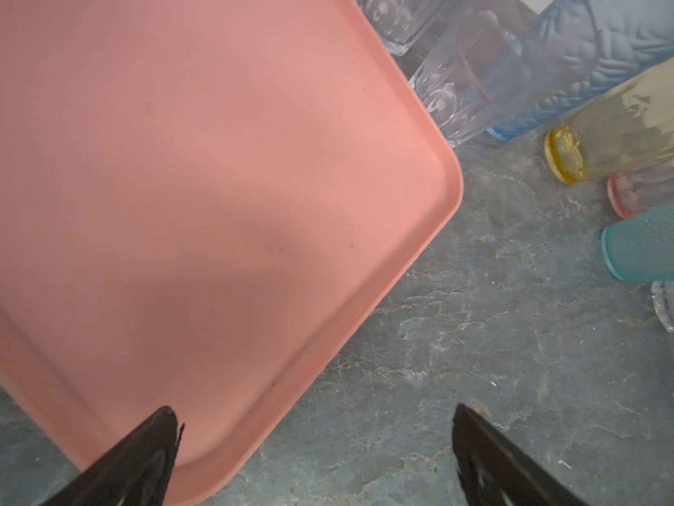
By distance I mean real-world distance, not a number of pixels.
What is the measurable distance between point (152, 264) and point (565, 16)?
0.291m

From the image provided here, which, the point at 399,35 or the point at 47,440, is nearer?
the point at 47,440

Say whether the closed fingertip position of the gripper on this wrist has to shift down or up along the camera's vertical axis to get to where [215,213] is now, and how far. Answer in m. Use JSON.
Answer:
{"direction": "up", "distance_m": 0.072}

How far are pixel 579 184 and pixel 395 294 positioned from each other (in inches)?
11.26

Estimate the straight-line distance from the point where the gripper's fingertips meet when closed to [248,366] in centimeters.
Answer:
6.3

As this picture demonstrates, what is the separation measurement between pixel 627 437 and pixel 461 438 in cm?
30.9

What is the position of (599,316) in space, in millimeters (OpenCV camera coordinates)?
(255, 58, 297)

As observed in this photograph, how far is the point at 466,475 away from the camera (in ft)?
0.285

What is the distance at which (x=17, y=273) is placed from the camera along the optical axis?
109mm

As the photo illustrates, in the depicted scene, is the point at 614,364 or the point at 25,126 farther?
the point at 614,364

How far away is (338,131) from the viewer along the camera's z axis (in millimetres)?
198

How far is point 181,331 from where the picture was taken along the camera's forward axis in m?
0.133

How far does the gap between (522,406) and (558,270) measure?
0.127m

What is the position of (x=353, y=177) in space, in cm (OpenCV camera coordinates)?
(1.0, -4.8, 19.5)

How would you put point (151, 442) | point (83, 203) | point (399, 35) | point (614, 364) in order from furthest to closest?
point (614, 364), point (399, 35), point (83, 203), point (151, 442)

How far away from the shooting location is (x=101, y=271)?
0.123 m

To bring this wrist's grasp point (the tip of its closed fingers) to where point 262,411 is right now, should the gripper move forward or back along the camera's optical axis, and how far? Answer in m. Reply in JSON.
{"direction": "forward", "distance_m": 0.049}

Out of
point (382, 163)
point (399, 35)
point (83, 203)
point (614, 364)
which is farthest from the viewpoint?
point (614, 364)

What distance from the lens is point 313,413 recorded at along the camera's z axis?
0.152m

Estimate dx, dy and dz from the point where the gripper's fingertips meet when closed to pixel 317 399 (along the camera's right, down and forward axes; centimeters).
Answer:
(-0.3, 2.3, 6.2)

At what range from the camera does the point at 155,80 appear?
15.0 centimetres

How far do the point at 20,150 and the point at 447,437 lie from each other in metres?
0.274

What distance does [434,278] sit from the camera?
0.689 feet

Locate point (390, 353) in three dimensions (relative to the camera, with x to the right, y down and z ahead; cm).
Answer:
(3.3, 6.0, 18.2)

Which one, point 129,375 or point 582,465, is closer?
point 129,375

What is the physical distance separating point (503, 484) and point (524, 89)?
0.659 feet

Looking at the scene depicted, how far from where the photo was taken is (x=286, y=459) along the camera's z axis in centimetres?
14.1
